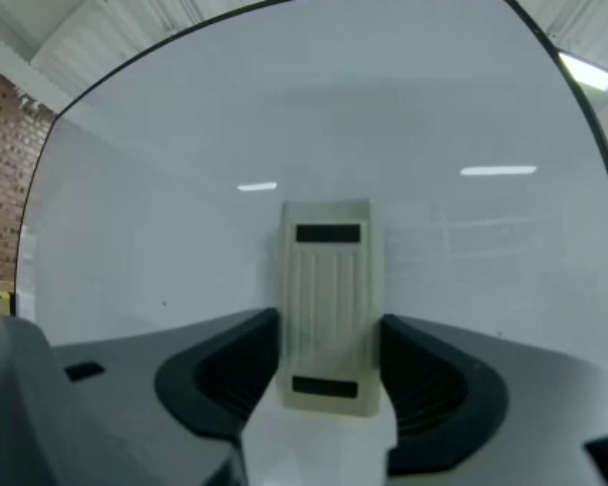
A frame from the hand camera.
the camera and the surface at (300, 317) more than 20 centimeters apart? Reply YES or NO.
NO
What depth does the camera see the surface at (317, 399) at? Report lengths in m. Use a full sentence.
Measured from the camera, the surface at (317, 399) is 0.104 meters away.
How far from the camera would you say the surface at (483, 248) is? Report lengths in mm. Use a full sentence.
The distance between the lens and the surface at (483, 248) is 116 millimeters.
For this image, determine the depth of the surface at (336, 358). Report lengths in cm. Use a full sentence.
Measured from the camera, the surface at (336, 358) is 10.2 centimeters away.
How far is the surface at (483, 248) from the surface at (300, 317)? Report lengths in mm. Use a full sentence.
Measured point to point, the surface at (483, 248) and the surface at (300, 317) are 122 millimeters apart.
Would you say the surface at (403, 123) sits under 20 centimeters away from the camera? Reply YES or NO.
YES
